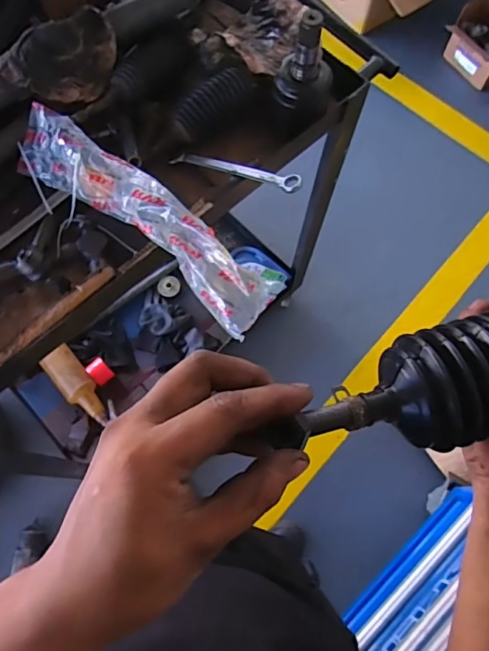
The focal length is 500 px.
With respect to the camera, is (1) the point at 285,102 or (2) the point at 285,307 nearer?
(1) the point at 285,102

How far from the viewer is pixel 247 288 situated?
594mm

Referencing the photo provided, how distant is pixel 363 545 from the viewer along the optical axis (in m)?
1.261

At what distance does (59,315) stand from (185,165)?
0.281 metres

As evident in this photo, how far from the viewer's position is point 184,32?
0.789 m

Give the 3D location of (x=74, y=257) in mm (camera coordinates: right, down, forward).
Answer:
(-221, -89, 652)

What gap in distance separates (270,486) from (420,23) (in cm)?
188.9

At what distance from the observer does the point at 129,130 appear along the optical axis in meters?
0.701

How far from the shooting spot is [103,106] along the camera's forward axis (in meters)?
0.697

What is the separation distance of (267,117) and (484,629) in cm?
65.0

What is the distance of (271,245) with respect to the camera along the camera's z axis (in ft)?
4.840

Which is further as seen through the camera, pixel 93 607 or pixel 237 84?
pixel 237 84

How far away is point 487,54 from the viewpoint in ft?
5.374

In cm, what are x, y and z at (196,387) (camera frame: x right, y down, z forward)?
(-2.3, 3.0, 24.2)

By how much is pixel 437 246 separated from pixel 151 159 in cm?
118.1

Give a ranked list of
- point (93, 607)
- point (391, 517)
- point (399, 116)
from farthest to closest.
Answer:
1. point (399, 116)
2. point (391, 517)
3. point (93, 607)

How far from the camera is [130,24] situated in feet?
2.365

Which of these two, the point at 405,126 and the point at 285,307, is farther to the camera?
the point at 405,126

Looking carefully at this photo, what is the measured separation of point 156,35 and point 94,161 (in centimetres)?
26.9

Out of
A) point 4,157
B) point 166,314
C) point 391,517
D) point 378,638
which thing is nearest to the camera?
point 4,157

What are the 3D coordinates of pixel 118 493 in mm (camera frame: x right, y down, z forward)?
(-52, 70, 208)

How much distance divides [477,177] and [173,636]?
5.511 feet

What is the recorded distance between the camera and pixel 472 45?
64.57 inches
